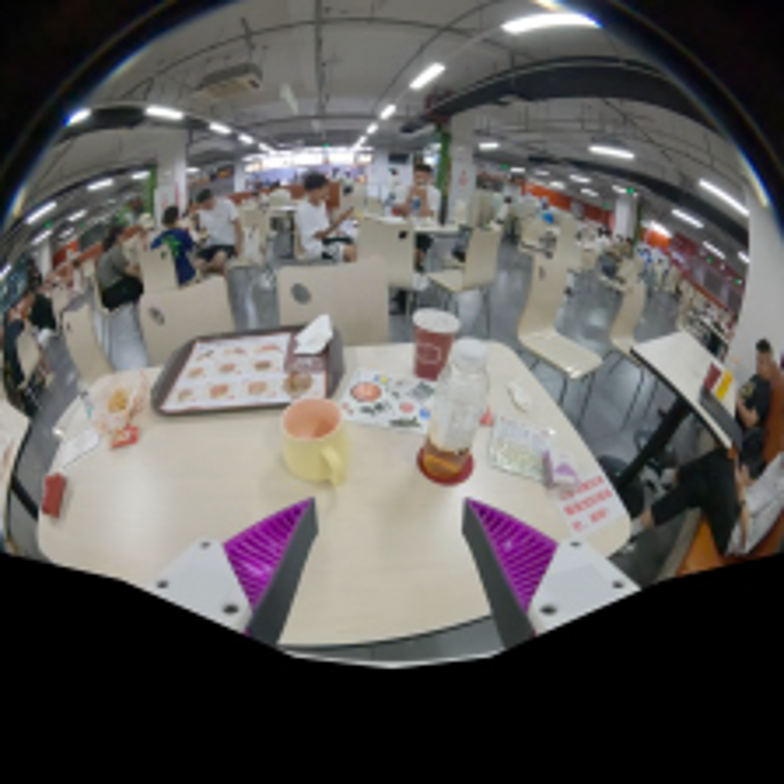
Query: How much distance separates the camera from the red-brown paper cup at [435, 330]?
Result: It's roughly 545 mm from the lens.
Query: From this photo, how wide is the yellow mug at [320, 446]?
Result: Around 83 mm, I'd say.
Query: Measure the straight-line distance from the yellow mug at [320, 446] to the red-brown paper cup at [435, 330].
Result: I get 300 mm.
